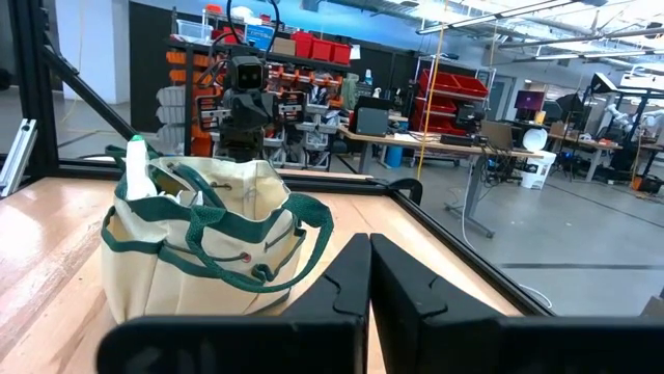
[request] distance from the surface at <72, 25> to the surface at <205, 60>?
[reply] ~312.5 cm
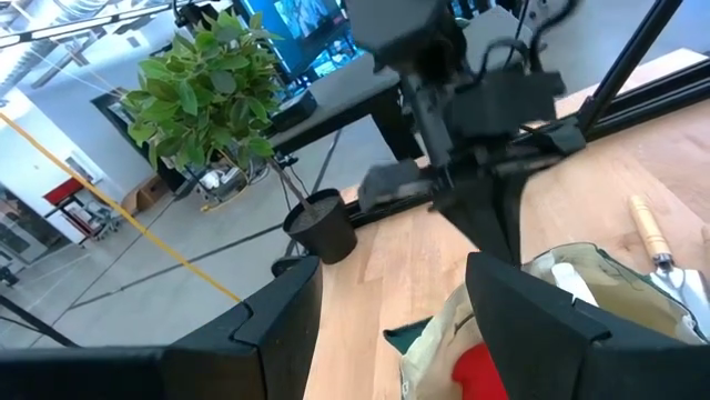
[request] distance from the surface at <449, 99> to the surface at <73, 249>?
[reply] ~705.6 cm
